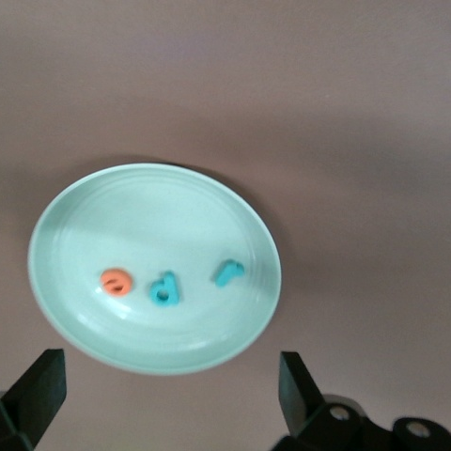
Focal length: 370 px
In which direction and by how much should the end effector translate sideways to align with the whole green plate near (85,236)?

left 3.2 inches

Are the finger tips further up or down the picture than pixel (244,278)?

down

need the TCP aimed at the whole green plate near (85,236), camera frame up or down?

up

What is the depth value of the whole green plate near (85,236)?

11.5 inches

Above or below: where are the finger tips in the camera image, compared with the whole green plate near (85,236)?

below

